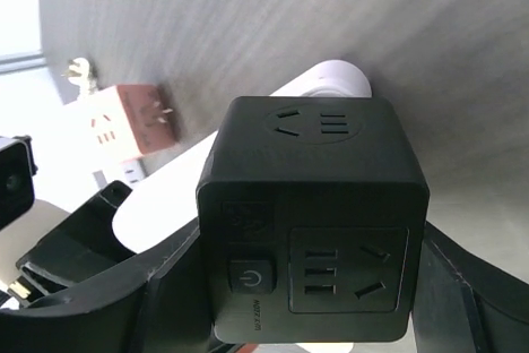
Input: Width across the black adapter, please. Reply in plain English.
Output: 55 mm
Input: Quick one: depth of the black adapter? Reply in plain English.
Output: Estimated at 105 mm.
